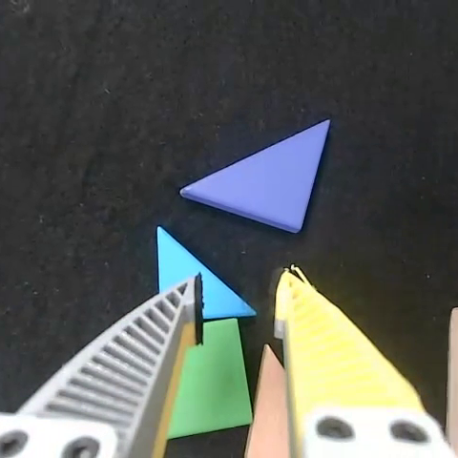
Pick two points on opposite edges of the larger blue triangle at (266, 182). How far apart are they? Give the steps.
Actual span ~ 3.3 cm
Edge pixels: (253, 155), (290, 231)
Apparent span = sqrt((290 - 253)**2 + (231 - 155)**2) = 85 px
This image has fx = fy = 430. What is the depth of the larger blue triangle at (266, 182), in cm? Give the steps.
Distance from the camera = focal length * actual span / apparent span = 430 * 3.3 / 85 = 16.7 cm
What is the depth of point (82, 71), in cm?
17.7
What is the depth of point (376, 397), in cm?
8.4
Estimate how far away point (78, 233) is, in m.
0.163
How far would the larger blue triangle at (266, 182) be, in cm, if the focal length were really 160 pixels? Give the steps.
Distance from the camera = focal length * actual span / apparent span = 160 * 3.3 / 85 = 6.2 cm
